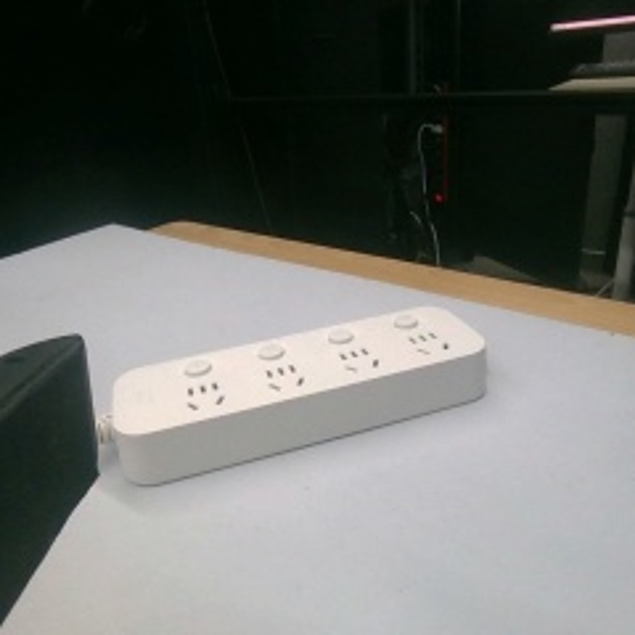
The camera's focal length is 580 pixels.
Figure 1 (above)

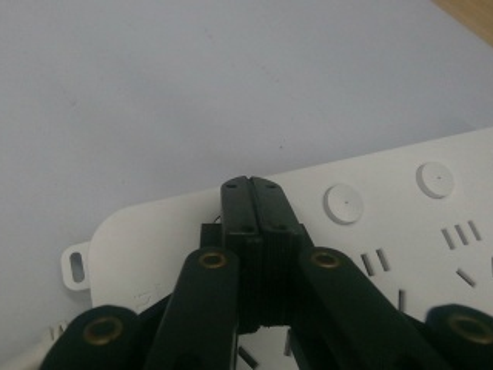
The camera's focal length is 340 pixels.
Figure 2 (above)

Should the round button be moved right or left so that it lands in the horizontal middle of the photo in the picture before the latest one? Right
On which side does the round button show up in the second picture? Right
